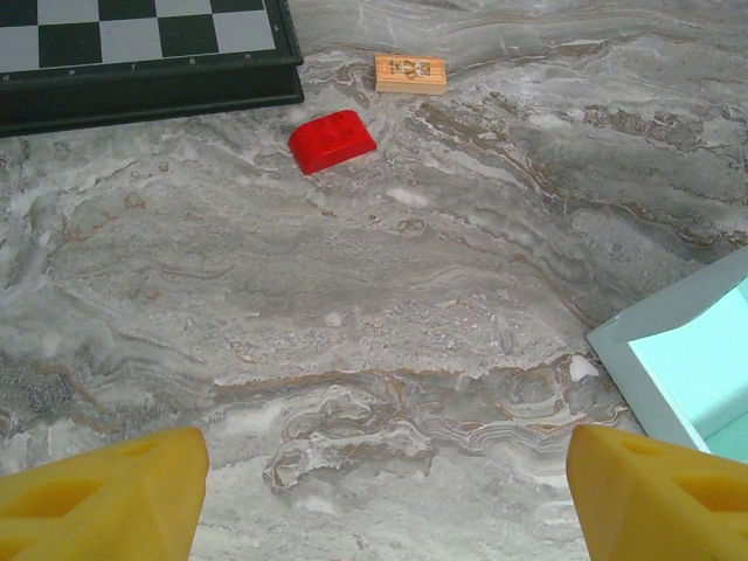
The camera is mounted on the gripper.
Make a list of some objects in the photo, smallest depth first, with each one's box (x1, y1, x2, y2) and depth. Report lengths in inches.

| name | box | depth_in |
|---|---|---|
| black chessboard | [0, 0, 304, 136] | 12.3 |
| light blue box | [588, 248, 748, 462] | 13.2 |
| red toy block | [289, 110, 376, 175] | 13.7 |
| small wooden block | [375, 55, 446, 95] | 15.2 |

